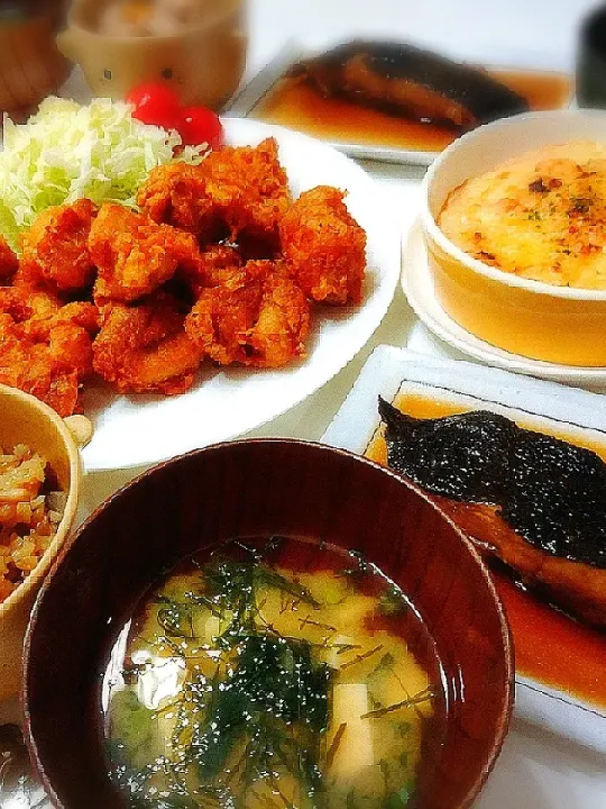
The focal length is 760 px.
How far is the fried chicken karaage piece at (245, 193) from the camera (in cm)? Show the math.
Edges: (267, 138), (267, 249)
Real span ≈ 5.6 cm
Apparent span = 249 − 138 = 111 px
Depth = focal length × real span / apparent span = 760 × 5.6 / 111 = 38.3 cm
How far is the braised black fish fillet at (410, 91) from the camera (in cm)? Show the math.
Edges: (317, 53), (521, 112)
Real span ≈ 12.9 cm
Apparent span = √((521 − 317)² + (112 − 53)²) = 212 px
Depth = focal length × real span / apparent span = 760 × 12.9 / 212 = 46.2 cm
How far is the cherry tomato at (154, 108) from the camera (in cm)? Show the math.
Edges: (127, 102), (181, 103)
Real span ≈ 3.3 cm
Apparent span = √((181 − 127)² + (103 − 102)²) = 54 px
Depth = focal length × real span / apparent span = 760 × 3.3 / 54 = 46.4 cm
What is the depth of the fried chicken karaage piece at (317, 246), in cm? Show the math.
Edges: (323, 185), (323, 305)
Real span ≈ 5.3 cm
Apparent span = 305 − 185 = 120 px
Depth = focal length × real span / apparent span = 760 × 5.3 / 120 = 33.6 cm
